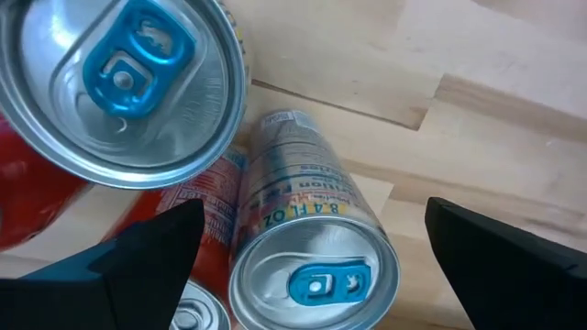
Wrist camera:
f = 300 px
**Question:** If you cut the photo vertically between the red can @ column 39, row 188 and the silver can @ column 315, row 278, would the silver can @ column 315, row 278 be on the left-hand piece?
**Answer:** no

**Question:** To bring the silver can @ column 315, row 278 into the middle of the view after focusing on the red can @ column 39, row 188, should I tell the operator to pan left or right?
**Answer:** right

